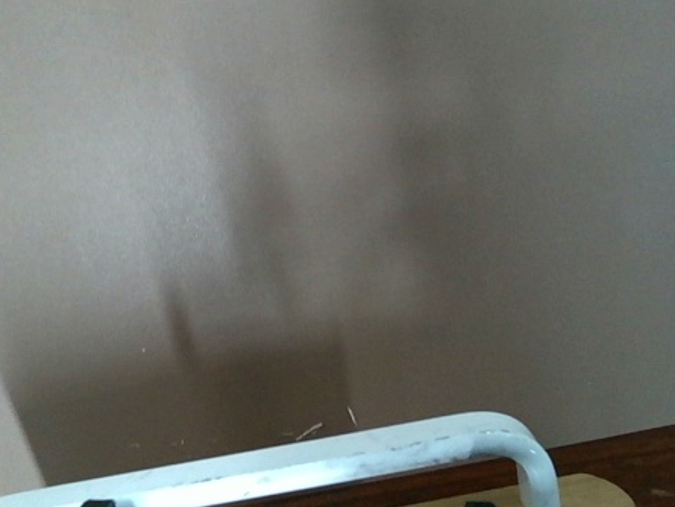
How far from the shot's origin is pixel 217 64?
266mm

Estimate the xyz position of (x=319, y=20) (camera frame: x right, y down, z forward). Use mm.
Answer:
(-8, -101, 264)

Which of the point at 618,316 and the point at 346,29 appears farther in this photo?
the point at 618,316

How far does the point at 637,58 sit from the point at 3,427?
0.361 m

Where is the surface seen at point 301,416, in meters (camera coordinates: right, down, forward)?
(-0.019, 0.086, 0.305)

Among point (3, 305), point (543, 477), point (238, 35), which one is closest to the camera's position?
point (543, 477)

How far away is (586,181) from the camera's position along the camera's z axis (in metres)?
0.285

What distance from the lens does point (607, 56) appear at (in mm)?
273

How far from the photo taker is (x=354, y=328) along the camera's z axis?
29.6cm

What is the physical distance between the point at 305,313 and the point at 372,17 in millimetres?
140

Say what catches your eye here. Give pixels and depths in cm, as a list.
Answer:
- handle [293,465]: 14.7 cm

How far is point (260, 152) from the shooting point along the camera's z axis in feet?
0.902

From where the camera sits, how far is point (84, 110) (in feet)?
0.876

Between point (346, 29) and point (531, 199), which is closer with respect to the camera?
point (346, 29)

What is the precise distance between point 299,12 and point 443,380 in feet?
0.623

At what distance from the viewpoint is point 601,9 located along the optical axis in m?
0.269

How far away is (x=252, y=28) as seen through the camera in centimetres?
26.3

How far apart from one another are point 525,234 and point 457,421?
6.08 inches
